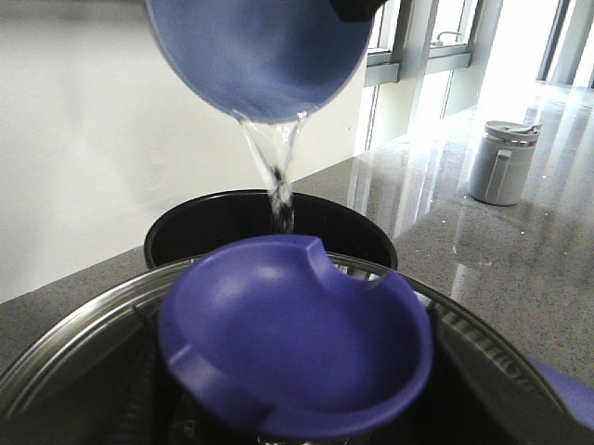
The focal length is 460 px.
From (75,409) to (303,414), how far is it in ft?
0.12

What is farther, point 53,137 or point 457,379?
point 53,137

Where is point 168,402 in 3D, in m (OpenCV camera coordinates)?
(-0.027, 0.042, 0.097)

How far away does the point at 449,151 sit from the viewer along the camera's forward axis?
3.334 ft

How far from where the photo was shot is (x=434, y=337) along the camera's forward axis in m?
0.11

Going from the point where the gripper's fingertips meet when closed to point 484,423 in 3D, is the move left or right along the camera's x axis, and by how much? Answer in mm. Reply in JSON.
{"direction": "right", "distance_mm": 35}

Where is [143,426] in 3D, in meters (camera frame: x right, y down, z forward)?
(-0.032, 0.047, 0.097)

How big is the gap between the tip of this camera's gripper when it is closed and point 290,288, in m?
0.01

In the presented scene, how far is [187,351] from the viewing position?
0.09m

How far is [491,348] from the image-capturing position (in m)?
0.10

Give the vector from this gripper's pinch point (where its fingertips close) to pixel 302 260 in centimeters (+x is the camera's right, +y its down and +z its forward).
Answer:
(0.2, -1.8, 0.8)

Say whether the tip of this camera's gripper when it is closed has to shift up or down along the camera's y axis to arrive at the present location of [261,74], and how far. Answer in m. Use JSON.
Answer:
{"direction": "up", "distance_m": 0.122}

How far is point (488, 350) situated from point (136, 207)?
49.0 cm

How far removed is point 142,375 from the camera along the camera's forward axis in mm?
96

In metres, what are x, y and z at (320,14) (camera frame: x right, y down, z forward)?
(0.016, -0.130, 0.316)

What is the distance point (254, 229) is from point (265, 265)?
29.3 centimetres

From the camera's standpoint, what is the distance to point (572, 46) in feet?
7.07

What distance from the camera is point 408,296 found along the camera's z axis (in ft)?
0.37

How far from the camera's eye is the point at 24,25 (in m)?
0.38

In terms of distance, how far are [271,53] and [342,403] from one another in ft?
0.88

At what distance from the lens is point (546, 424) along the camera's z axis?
0.07 m

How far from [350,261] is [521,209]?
653mm

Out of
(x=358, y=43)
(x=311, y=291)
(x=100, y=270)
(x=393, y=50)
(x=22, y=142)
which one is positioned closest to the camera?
(x=311, y=291)

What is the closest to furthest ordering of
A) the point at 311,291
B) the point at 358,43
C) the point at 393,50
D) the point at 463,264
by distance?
the point at 311,291 < the point at 358,43 < the point at 463,264 < the point at 393,50

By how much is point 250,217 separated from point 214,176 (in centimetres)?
22.5

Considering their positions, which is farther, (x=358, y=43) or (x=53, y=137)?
(x=53, y=137)
